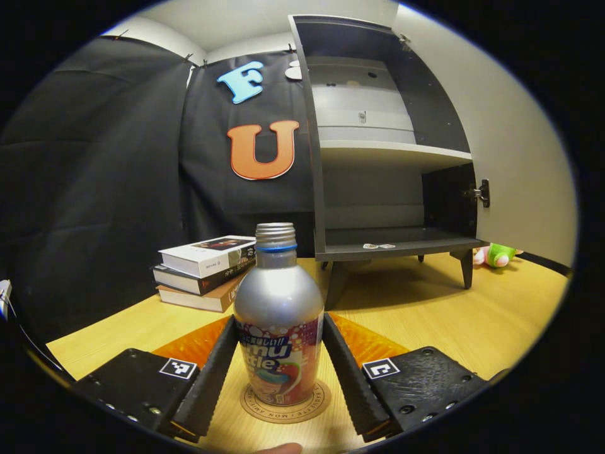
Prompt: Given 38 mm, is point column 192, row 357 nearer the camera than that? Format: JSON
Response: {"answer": false}

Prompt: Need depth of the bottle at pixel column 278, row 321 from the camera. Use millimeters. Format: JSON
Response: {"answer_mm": 96}

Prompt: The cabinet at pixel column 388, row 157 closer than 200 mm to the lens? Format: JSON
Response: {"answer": false}

